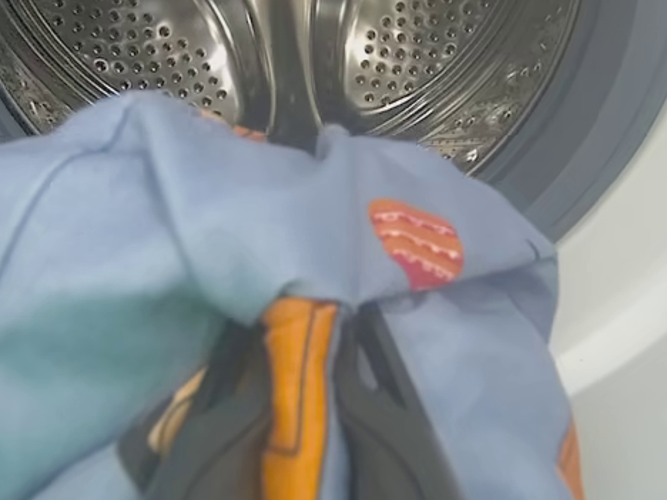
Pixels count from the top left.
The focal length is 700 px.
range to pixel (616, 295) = 371 mm
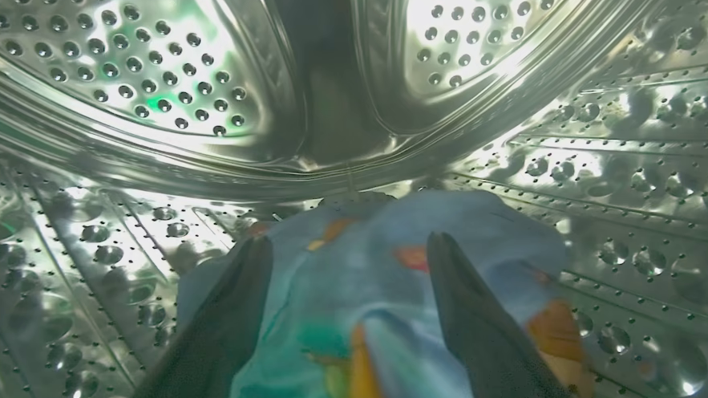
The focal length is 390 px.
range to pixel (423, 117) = 286 mm
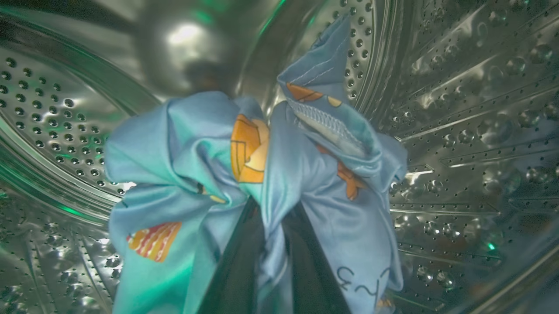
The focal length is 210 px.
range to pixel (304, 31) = 235 mm
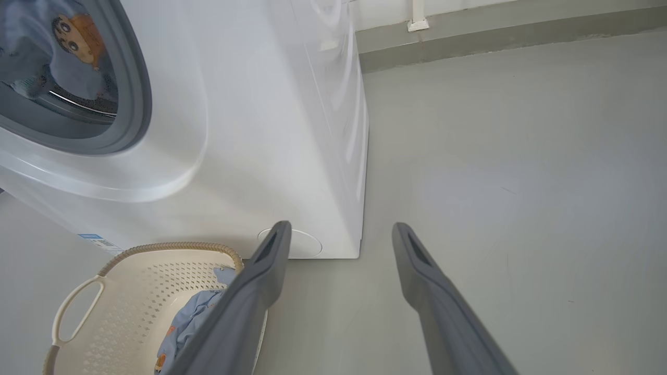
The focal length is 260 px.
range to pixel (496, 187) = 487 mm
